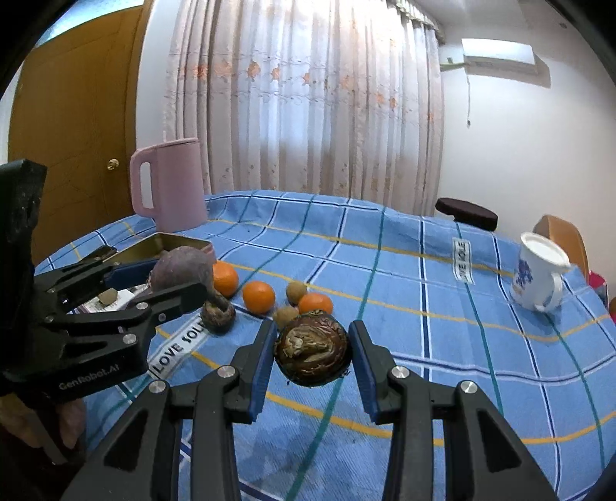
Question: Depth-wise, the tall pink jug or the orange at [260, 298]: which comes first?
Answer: orange

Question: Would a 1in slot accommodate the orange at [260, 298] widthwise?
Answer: nope

